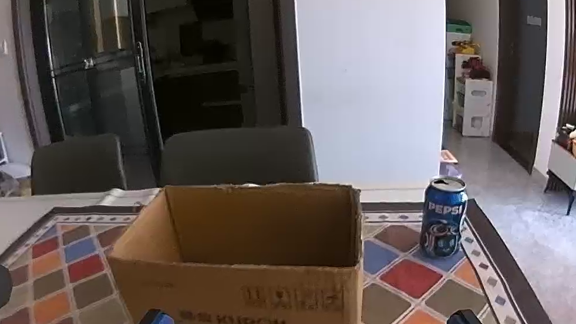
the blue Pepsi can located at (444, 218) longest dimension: 11.7cm
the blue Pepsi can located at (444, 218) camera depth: 47.4cm
